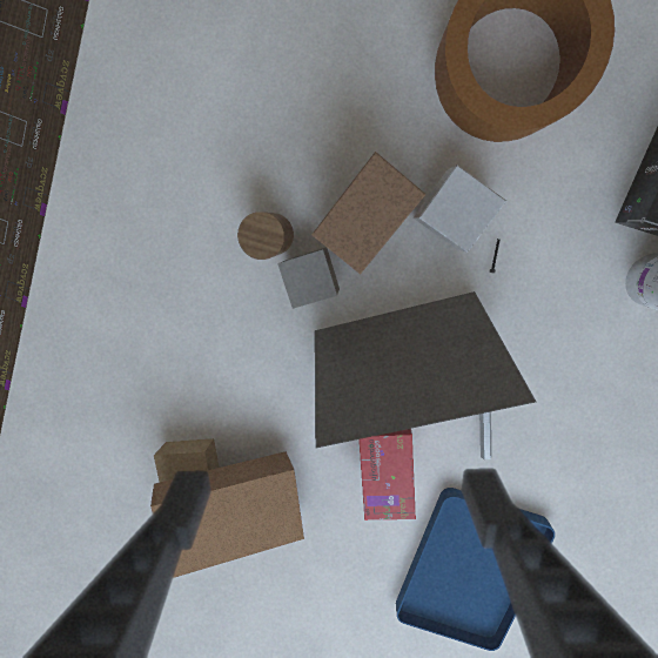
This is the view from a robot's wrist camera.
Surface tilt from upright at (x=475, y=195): 90 degrees
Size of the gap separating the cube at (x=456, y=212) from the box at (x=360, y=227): 0.9 cm
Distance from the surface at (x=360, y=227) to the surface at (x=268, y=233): 8.1 cm
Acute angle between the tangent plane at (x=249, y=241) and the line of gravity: 90 degrees
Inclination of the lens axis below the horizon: 76 degrees
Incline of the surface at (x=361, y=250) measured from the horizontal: 0 degrees
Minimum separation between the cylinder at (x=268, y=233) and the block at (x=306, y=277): 0.6 cm
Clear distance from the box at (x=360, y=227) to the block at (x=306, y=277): 0.8 cm
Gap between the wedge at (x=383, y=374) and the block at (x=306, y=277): 2.8 cm
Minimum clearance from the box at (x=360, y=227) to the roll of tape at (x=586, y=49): 6.3 cm
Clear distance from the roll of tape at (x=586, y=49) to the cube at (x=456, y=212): 3.1 cm
